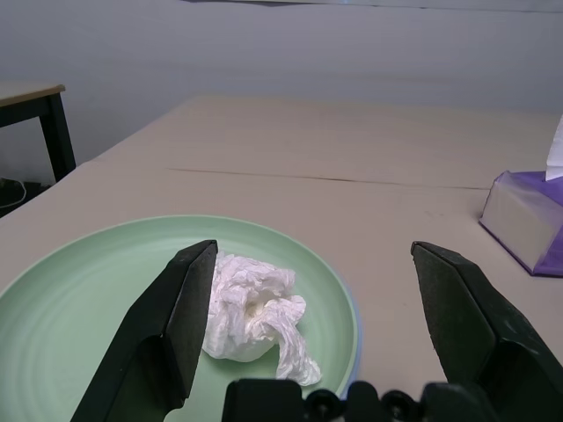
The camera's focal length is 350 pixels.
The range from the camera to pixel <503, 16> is 99.2 centimeters.
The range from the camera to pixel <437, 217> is 36.3 centimeters.
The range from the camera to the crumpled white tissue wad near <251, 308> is 16.8 centimeters.
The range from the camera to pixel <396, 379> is 18.8 centimeters.
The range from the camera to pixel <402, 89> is 110.8 centimeters.
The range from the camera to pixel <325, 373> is 16.7 centimeters.
